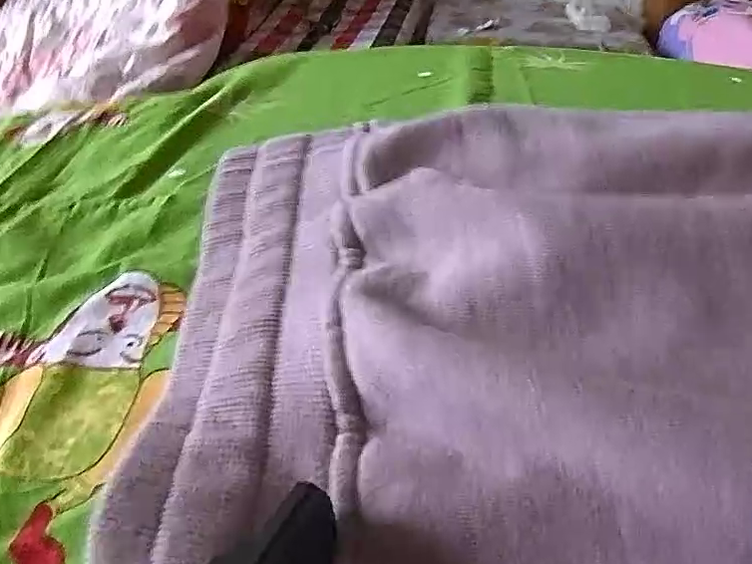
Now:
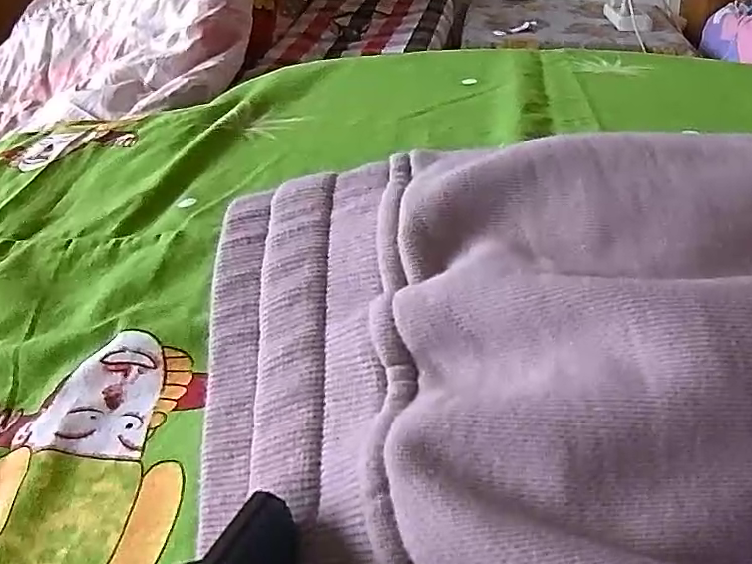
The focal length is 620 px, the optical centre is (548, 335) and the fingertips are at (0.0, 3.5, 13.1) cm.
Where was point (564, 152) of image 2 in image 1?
[488, 117]
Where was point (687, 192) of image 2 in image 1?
[578, 151]
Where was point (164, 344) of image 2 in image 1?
[161, 281]
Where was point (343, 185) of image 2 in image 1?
[317, 138]
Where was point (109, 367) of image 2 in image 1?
[114, 300]
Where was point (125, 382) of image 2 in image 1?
[127, 311]
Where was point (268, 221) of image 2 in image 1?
[255, 160]
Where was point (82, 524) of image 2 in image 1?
[89, 419]
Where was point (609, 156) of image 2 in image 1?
[519, 125]
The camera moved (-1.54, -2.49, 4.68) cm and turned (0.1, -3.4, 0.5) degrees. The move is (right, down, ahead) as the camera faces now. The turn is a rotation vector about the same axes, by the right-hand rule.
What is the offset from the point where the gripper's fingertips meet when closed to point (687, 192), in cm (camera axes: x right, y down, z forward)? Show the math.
In image 1: (578, 151)
Lens distortion: small
Without the rotation = (578, 151) rotated by (-0.1, 3.4, -0.5) degrees = (613, 151)
Parallax in x = 613 - 687 = -74 px
Pixels from centre = 613 - 548 = 65 px
Depth = (focal length * move right - pixels from centre * move ahead) / parallax = (620 * (-1.54) - 65 * 4.68) / (-74) = (-954.8 - 304.2) / (-74) = -1259 / (-74) = 17.0 cm
Right of the camera: about 4.0 cm
Down from the camera: about -4.1 cm
From the fingertips = (right, down, depth) - fingertips = (4.0, -4.1, 17.0) - (0.0, 3.5, 13.1) = (4.0, -7.6, 3.9) cm
Between the fingers? no
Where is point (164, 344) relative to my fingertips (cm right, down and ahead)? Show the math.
In image 1: (161, 281)
Lens distortion: too large to triangulate
Estimated depth: about 19.5 cm
Right of the camera: about -14.1 cm
Down from the camera: about 0.3 cm
From the fingertips = (right, down, depth) - fingertips = (-14.1, 0.3, 19.5) - (0.0, 3.5, 13.1) = (-14.1, -3.2, 6.4) cm
Between the fingers? no
